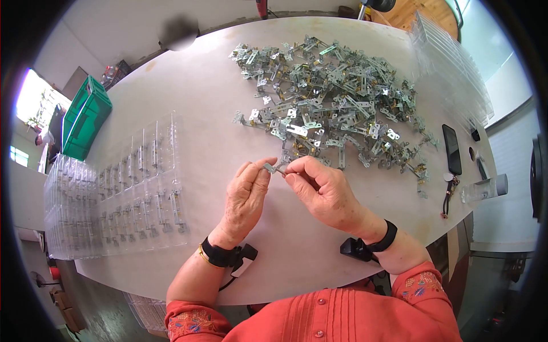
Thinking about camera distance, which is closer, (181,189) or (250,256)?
(250,256)

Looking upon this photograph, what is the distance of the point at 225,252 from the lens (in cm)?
28.5

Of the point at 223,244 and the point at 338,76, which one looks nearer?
the point at 223,244

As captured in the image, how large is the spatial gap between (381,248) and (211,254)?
29.4cm

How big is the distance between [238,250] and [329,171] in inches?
8.38

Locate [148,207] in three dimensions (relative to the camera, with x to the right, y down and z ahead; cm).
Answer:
(-31.5, 7.4, 34.3)

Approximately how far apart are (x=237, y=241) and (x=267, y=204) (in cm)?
10.5

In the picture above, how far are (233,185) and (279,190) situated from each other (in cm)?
12.2

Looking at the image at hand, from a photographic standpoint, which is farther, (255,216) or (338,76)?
(338,76)

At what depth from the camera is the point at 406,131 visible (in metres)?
0.377

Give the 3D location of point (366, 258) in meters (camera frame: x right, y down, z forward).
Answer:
(0.174, 0.157, 0.285)

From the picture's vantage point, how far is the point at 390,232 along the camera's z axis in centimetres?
24.2

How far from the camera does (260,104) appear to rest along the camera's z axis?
0.402m

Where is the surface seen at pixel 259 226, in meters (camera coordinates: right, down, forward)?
(-0.035, 0.098, 0.342)

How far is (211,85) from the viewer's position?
432 millimetres

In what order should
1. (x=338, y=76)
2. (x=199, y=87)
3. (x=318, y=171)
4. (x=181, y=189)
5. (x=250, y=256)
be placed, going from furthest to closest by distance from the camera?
1. (x=199, y=87)
2. (x=181, y=189)
3. (x=338, y=76)
4. (x=250, y=256)
5. (x=318, y=171)

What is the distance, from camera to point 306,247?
13.07 inches

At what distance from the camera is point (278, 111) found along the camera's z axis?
369mm

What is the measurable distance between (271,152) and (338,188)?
186 millimetres

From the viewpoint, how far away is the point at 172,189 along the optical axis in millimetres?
368

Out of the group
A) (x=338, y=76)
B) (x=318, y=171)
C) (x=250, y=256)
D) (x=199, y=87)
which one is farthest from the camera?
(x=199, y=87)

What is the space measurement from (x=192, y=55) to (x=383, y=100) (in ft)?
2.089

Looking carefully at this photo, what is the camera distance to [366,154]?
0.335 m
